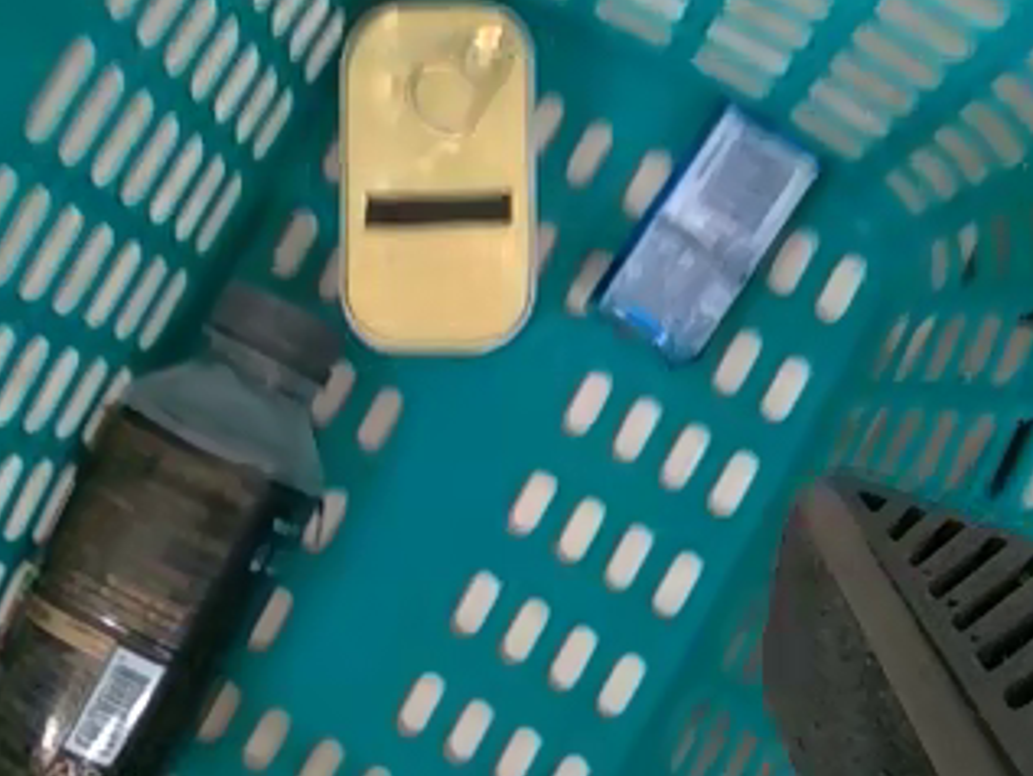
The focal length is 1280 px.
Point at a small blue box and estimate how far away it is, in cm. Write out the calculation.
Pixel: (718, 213)
Edge pixels: (640, 333), (772, 135)
Apparent size = √((772 − 640)² + (333 − 135)²) = 238 px
Physical size ≈ 7.4 cm
Distance from the camera = focal length × physical size / apparent size = 1280 × 7.4 / 238 = 39.8 cm
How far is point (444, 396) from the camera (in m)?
0.418
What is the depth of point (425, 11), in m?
0.374
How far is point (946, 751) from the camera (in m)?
0.082
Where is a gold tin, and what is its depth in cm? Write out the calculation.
Pixel: (438, 73)
Edge pixels: (439, 1), (439, 350)
Apparent size = 350 − 1 = 349 px
Physical size ≈ 10.3 cm
Distance from the camera = focal length × physical size / apparent size = 1280 × 10.3 / 349 = 37.8 cm
